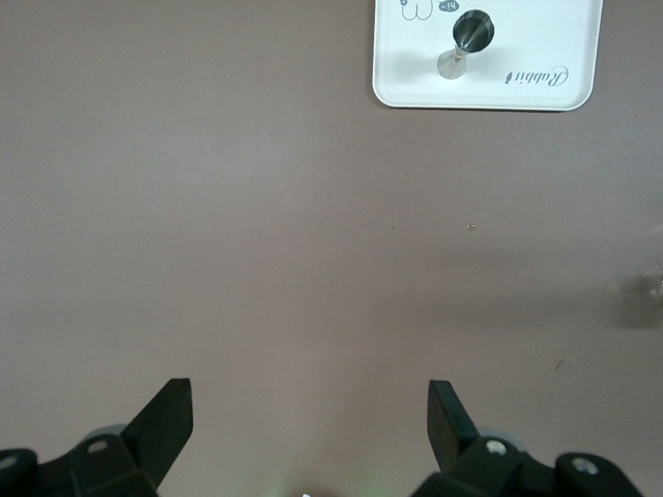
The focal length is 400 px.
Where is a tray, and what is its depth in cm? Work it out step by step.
Position in the image: (414, 62)
Edge pixels: (373, 55), (596, 55)
Size in the image = 596 − 373 = 223 px
Real size ≈ 31.3 cm
Distance from the camera = focal length × real size / size in the image = 400 × 31.3 / 223 = 56.1 cm
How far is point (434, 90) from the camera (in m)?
0.576
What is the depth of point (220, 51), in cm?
58.2
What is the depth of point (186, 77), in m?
0.589
